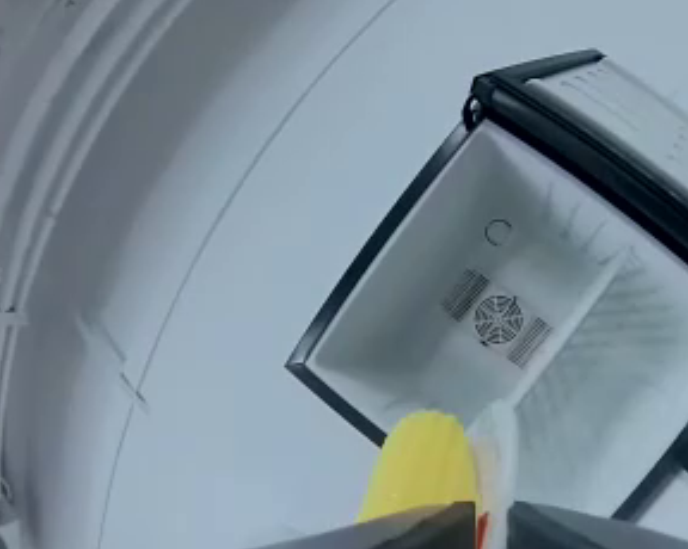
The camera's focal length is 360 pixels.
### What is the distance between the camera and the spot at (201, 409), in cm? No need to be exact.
144 cm.

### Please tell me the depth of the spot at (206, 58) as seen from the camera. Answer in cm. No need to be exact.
174 cm.

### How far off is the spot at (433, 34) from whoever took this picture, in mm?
1218 mm.

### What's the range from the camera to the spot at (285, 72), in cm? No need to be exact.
149 cm.

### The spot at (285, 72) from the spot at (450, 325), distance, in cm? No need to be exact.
135 cm.

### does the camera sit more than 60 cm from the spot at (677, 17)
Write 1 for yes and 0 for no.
1

